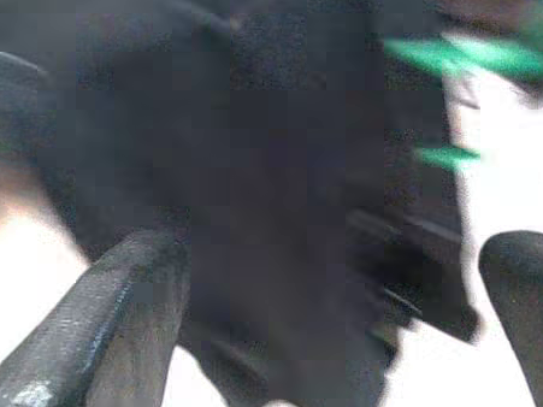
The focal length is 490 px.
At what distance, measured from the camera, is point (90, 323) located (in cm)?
6.6

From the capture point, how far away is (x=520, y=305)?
0.08m

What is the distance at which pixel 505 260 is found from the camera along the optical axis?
90mm

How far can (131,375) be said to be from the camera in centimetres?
7.1

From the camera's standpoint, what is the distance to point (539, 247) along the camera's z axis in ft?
0.28

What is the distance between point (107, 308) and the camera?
0.07 metres

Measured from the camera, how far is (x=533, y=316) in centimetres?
7.8

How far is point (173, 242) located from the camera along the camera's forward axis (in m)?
0.09
